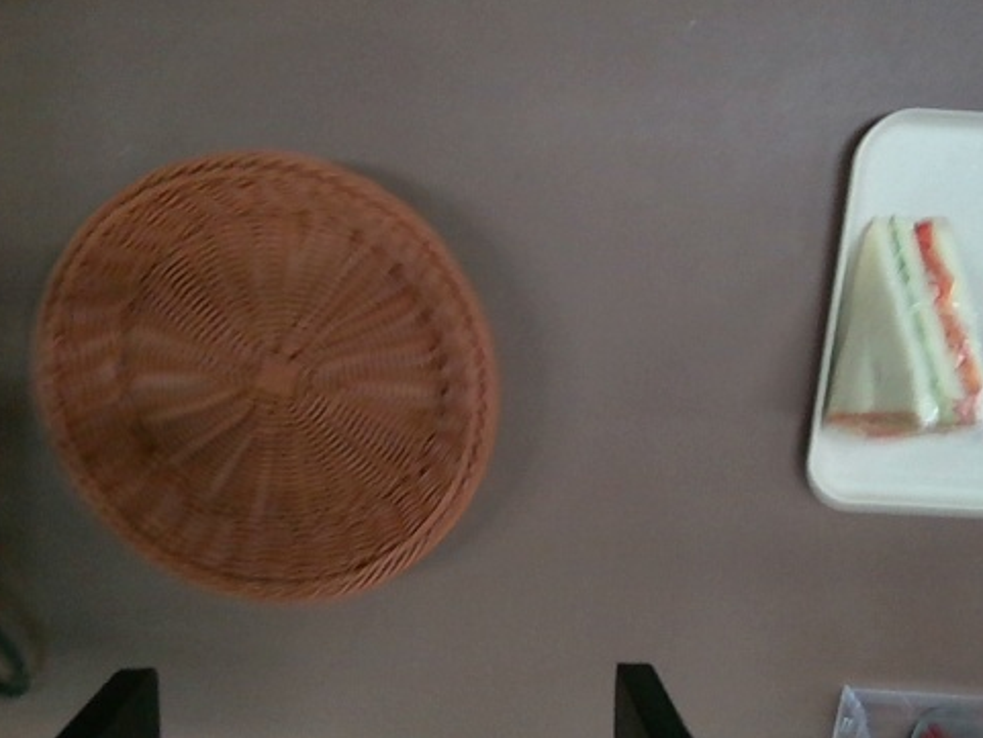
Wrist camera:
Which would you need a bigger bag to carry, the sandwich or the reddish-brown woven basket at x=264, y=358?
the reddish-brown woven basket
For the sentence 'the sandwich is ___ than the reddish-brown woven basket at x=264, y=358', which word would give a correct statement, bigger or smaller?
smaller
